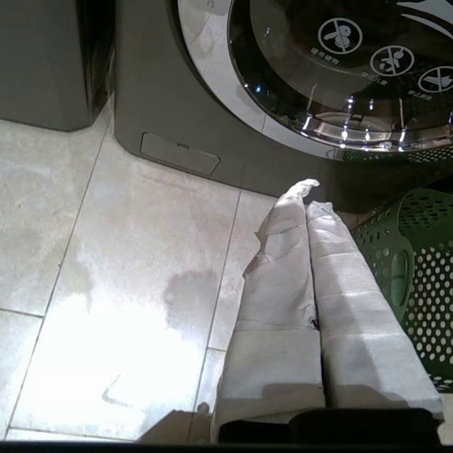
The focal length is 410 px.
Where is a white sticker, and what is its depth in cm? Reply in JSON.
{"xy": [338, 33], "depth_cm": 51.6}
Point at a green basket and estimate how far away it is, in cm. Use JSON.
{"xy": [430, 243], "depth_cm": 104.7}
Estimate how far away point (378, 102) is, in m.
0.64
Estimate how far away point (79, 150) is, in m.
0.93
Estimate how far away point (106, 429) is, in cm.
81.5
